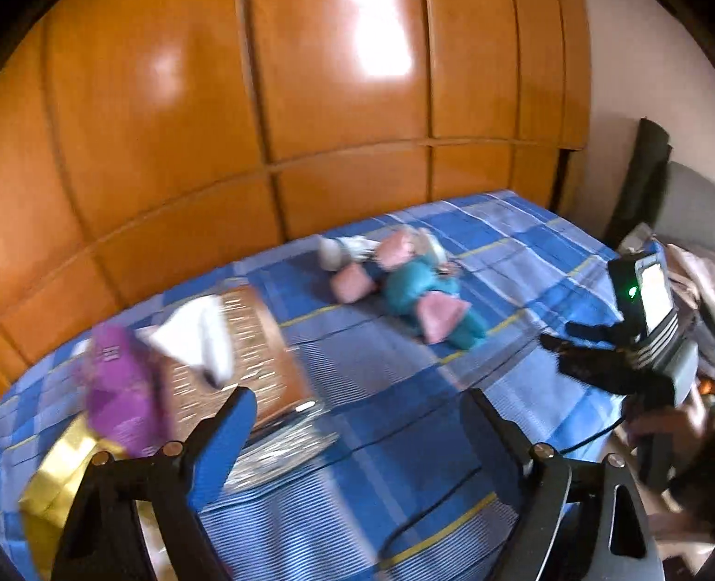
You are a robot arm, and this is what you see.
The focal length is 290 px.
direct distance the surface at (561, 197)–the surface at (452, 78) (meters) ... 0.860
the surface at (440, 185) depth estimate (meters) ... 0.715
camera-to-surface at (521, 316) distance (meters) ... 0.368
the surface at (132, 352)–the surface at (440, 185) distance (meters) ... 0.755
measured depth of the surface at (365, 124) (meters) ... 0.529
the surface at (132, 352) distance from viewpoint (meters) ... 0.213
